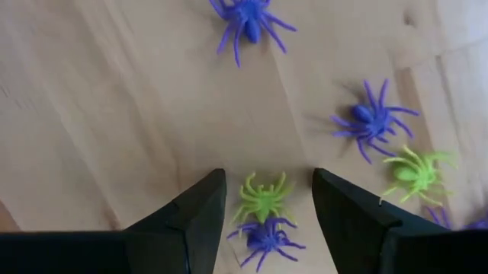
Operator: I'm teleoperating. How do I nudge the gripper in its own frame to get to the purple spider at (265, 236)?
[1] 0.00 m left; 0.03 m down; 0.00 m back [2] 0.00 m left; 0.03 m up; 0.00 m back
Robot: 1
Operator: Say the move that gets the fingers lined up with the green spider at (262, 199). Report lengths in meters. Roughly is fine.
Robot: 0.00 m left; 0.01 m down
